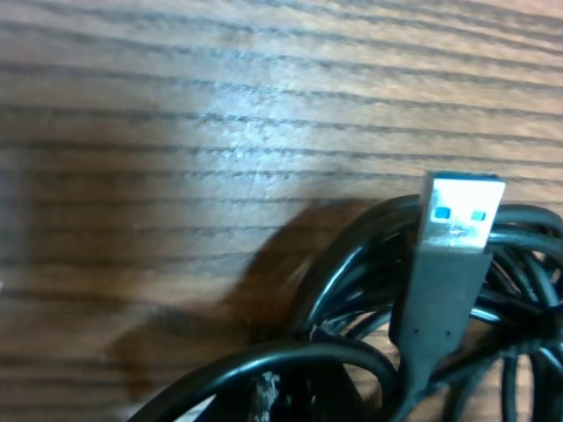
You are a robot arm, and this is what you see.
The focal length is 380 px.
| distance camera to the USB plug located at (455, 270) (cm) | 6.8 |
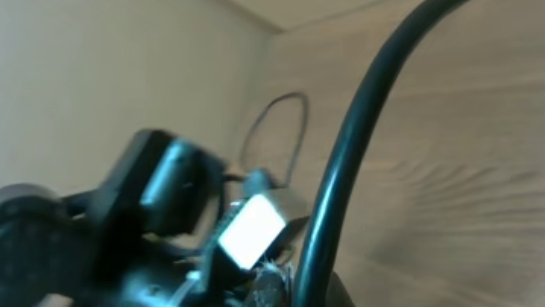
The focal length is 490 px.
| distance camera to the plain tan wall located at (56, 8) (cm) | 83.7 |
